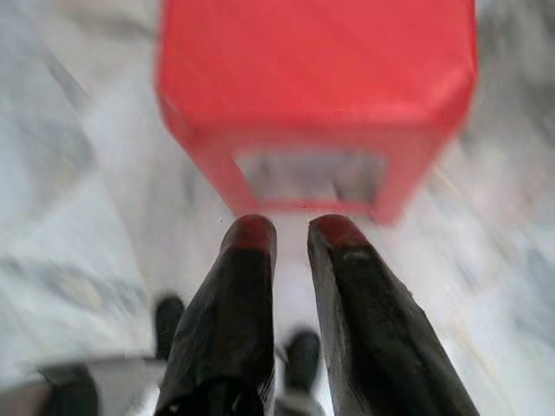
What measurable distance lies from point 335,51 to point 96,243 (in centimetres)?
67.5

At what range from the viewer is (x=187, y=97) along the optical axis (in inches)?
10.85

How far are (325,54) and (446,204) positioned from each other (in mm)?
499

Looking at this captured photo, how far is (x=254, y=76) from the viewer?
0.270 m

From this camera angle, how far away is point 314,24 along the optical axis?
267 millimetres

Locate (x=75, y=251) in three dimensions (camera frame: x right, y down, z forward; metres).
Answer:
(-0.436, 0.097, 0.749)

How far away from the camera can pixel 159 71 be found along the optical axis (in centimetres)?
28.0

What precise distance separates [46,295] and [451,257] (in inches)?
32.82

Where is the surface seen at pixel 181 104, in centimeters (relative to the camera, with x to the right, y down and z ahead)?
(-7.6, -8.1, 27.6)

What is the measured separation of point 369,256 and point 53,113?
0.972m

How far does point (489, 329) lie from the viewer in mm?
629

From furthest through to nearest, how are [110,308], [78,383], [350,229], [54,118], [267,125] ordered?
[54,118] > [110,308] > [78,383] > [267,125] > [350,229]

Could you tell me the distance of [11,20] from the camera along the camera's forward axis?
879 mm

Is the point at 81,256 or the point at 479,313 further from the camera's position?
the point at 81,256

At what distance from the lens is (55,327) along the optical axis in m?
0.734

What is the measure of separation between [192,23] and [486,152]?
60.7cm

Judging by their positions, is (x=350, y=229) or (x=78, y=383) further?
(x=78, y=383)

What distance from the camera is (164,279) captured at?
2.332 ft

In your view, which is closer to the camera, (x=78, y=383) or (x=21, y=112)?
(x=78, y=383)

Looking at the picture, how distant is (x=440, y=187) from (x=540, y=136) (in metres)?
0.213

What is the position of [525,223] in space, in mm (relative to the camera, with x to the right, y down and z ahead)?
(459, 30, 640)

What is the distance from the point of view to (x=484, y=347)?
62.8 cm

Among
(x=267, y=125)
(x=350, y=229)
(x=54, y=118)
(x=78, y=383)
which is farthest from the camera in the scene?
(x=54, y=118)
